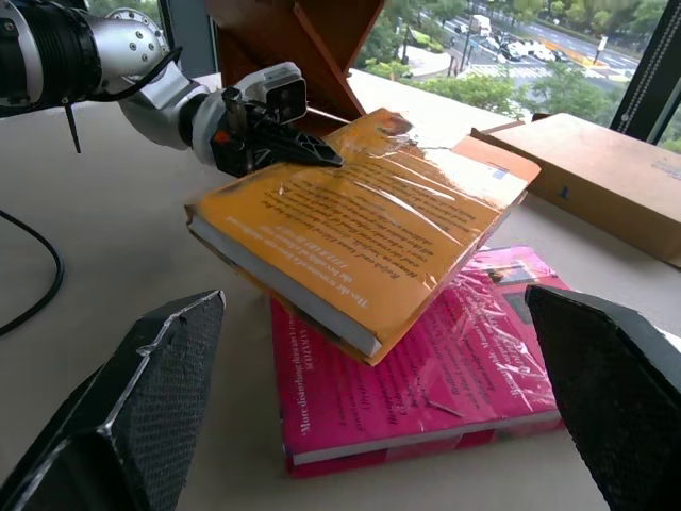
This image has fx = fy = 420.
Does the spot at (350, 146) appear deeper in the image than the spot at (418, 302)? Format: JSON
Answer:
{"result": true}
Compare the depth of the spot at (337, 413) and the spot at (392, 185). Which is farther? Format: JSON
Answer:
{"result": "spot at (392, 185)"}
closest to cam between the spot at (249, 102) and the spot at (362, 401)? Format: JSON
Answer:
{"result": "spot at (362, 401)"}
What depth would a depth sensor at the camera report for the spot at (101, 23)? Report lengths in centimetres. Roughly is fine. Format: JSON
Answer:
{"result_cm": 30}
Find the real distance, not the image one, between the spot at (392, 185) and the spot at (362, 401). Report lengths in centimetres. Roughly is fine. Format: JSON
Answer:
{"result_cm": 14}
